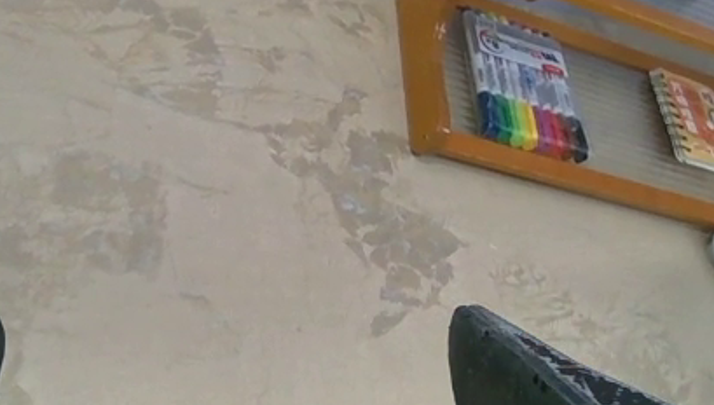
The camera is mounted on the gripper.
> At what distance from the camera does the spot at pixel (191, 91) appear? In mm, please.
Approximately 527 mm
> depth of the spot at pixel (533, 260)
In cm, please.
Approximately 60.5 cm
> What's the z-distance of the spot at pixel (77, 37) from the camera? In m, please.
Approximately 0.503 m
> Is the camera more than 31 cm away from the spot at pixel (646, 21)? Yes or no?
Yes
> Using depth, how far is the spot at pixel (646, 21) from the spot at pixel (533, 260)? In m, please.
Approximately 0.191 m
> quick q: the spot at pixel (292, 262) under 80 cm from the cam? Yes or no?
Yes
